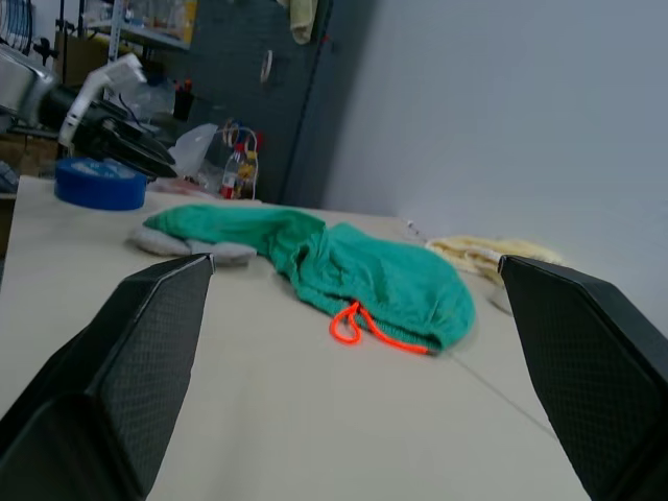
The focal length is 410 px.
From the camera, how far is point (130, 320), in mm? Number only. 63
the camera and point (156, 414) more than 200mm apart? No.
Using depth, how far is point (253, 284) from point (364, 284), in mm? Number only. 135
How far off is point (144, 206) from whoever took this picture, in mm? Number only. 600
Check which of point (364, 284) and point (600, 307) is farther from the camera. point (364, 284)
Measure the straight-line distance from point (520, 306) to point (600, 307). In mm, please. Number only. 26
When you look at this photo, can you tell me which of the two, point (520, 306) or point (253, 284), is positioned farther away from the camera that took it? point (253, 284)
